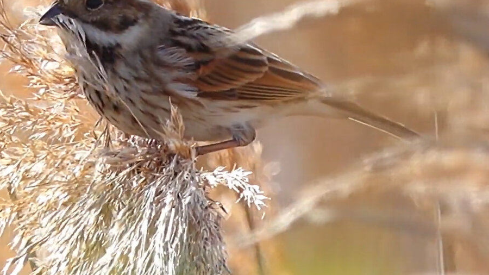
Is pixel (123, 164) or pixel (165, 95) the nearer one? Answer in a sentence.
It looks like pixel (123, 164) is nearer.
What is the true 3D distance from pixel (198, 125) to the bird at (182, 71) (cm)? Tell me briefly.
Estimated: 2.1 centimeters.
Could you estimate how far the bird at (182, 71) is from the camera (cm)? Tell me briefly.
Somewhere near 37.8 centimeters.
